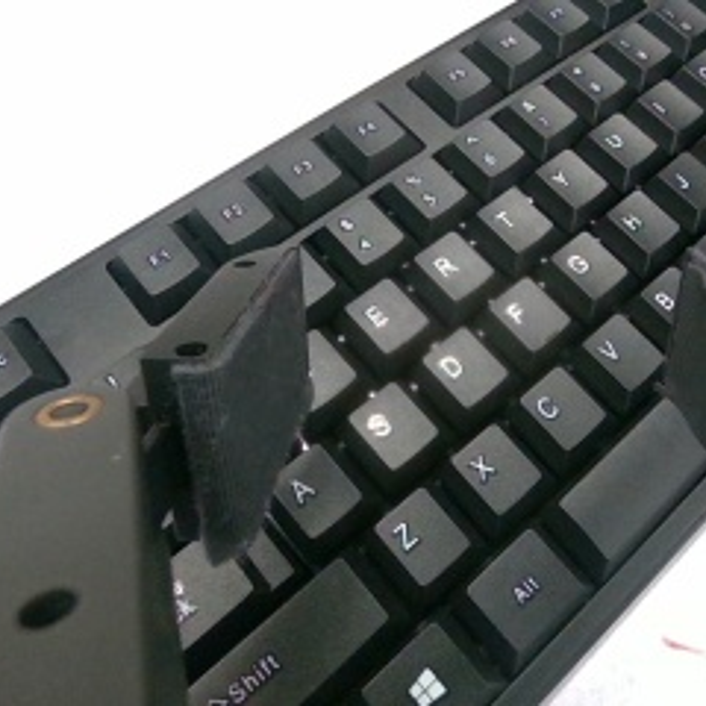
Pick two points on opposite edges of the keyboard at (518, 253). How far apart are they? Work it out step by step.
Real size ≈ 12.9 cm
Edge pixels: (410, 69), (687, 538)
Size in the image = √((687 − 410)² + (538 − 69)²) = 545 px
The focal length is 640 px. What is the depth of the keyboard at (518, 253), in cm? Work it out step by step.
Depth = focal length × real size ÷ size in the image = 640 × 12.9 ÷ 545 = 15.1 cm
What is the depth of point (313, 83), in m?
0.186
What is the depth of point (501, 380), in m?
0.129
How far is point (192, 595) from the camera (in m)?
0.109
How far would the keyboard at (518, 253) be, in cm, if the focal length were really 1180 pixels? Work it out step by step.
Depth = focal length × real size ÷ size in the image = 1180 × 12.9 ÷ 545 = 27.9 cm
